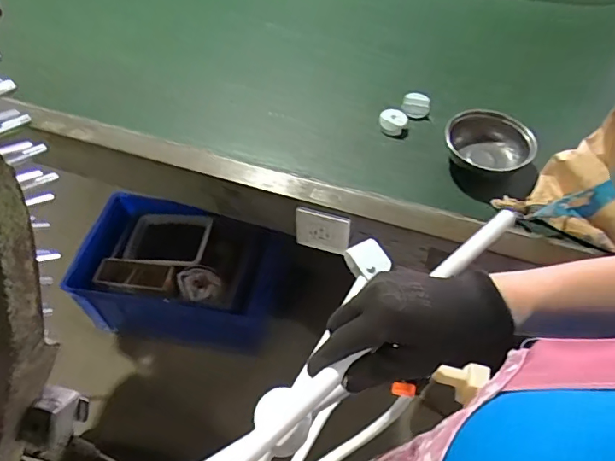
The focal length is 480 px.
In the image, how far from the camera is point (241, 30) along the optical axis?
1572 mm

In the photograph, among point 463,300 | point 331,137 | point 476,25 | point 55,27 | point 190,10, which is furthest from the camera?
point 55,27

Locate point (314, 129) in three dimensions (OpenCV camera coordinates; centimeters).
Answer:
(1.4, -18.4, 87.5)

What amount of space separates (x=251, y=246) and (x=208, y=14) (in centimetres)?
78.5

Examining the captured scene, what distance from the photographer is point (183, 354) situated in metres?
1.540

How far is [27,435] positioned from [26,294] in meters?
0.082

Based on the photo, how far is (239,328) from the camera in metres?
1.403

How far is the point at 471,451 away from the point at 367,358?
5.19 inches

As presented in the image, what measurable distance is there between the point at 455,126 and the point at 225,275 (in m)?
1.115

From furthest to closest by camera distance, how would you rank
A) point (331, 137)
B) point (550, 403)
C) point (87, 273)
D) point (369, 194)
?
point (87, 273), point (331, 137), point (369, 194), point (550, 403)

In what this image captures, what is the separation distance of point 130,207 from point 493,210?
119.4cm

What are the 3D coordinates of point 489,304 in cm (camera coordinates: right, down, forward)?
(13.8, 5.6, 35.9)

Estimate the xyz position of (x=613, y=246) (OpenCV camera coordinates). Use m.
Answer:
(0.443, 0.023, 0.682)

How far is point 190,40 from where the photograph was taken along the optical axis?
178.4 centimetres

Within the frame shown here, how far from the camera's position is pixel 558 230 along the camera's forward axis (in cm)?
71.4

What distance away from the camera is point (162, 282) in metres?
1.420

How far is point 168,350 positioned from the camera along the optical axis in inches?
60.36

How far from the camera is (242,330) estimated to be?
141.1 cm

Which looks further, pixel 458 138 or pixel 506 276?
pixel 458 138

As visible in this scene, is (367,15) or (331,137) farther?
(367,15)

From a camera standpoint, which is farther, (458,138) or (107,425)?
(107,425)

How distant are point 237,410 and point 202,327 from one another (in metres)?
0.363

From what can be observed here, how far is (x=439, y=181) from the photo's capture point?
0.805 metres
